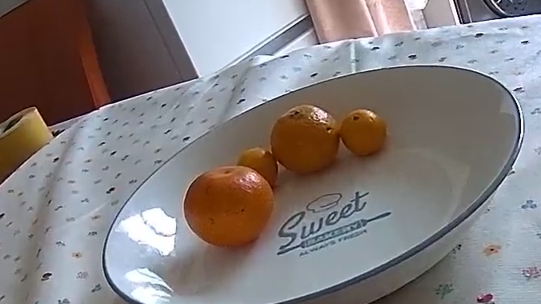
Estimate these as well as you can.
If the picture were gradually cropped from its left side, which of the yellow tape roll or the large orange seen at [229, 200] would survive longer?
the large orange
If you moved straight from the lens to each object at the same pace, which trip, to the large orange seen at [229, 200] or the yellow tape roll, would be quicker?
the large orange
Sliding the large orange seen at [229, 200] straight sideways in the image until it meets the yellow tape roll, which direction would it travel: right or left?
left
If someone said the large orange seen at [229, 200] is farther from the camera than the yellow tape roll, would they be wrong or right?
wrong
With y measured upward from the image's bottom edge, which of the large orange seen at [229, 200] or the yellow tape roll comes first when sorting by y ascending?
the large orange
